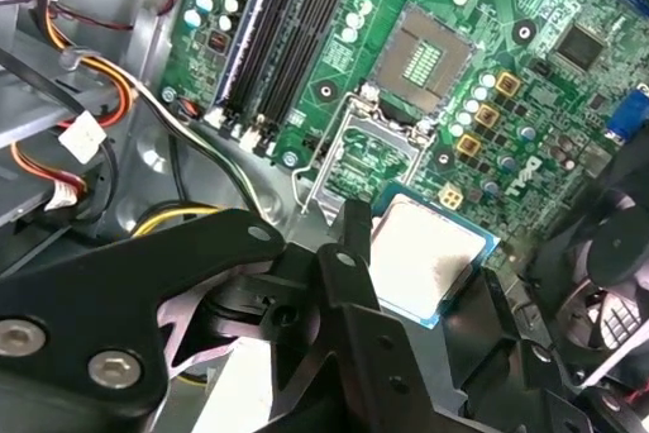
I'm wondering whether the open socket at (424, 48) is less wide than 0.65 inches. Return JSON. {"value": false}
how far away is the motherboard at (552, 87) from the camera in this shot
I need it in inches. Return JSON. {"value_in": 10.5}
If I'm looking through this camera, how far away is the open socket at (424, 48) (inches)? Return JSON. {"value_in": 10.1}
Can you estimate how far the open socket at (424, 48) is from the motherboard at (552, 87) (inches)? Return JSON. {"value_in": 2.8}
